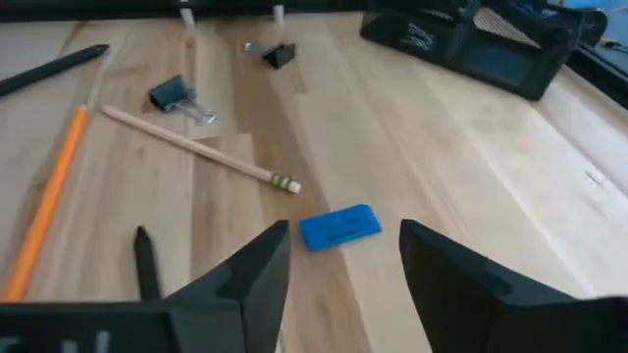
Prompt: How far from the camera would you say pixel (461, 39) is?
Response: 12.7 in

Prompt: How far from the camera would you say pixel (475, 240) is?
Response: 7.9 in

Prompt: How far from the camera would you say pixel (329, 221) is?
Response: 7.8 in

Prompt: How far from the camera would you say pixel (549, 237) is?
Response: 8.1 in

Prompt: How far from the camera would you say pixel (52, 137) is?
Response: 9.3 in

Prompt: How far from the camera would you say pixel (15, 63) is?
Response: 11.5 in

